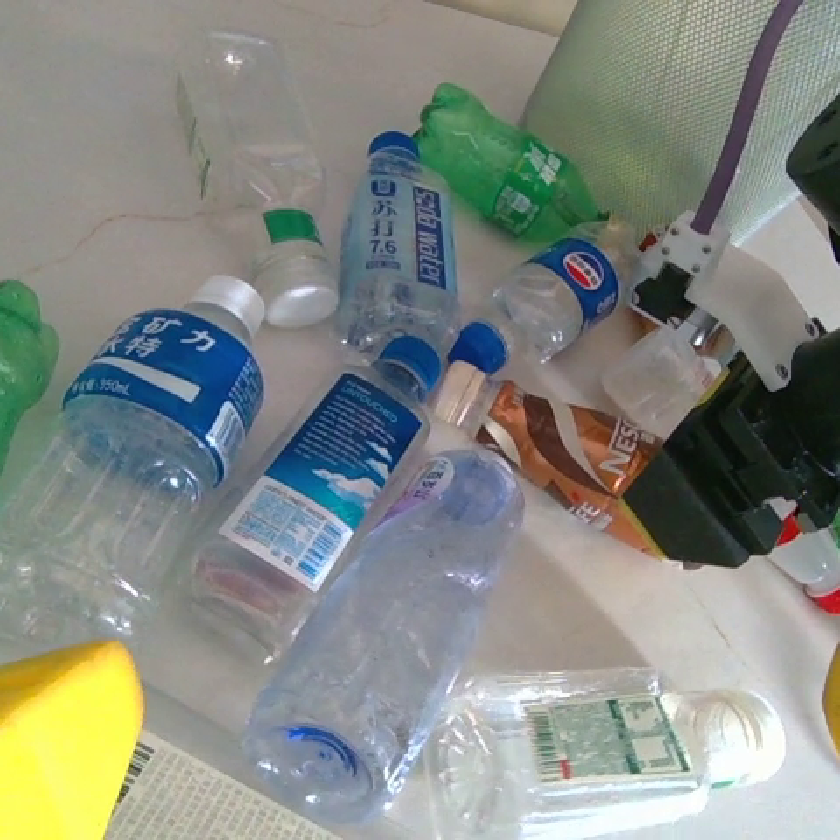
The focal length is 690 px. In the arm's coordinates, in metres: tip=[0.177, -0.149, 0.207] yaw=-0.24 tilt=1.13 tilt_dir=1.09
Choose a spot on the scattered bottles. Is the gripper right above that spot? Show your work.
Scattered bottles: at (154, 438)
Where the gripper would land: (262, 799)
Error right in the picture ~ -0.055 m
Error up in the picture ~ 0.108 m
Picture right, in the arm's axes = (cos(yaw), sin(yaw)) = (cos(-0.24), sin(-0.24)) = (0.971, -0.238)
Picture up, in the arm's axes = (-sin(yaw), cos(yaw)) = (0.238, 0.971)
Move = error right * picture right + error up * picture up = -0.055 * (0.971, -0.238) + 0.108 * (0.238, 0.971) = (-0.028, 0.118) m
New position = tip + move = (0.177, -0.149) + (-0.028, 0.118) = (0.149, -0.031) m
Length of the move = sqrt((-0.028)**2 + 0.118**2) = 0.121 m
Lined up (within 0.02 m)? 0.121 >= 0.02, so no
